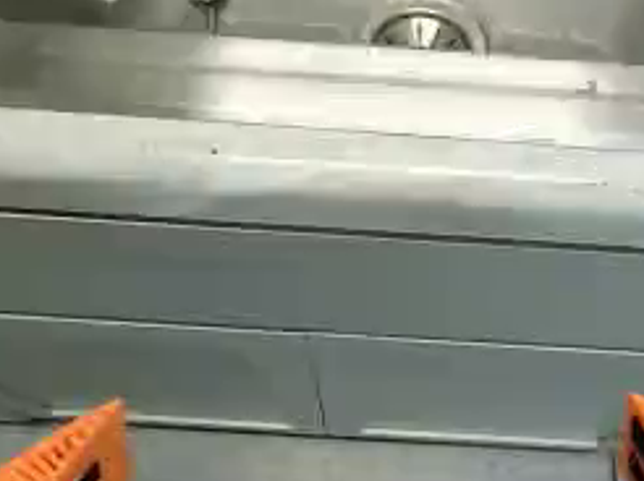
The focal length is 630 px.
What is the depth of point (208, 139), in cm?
24.4
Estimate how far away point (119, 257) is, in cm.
29.9
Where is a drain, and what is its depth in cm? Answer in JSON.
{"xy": [417, 19], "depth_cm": 55.2}
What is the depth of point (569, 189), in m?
0.241
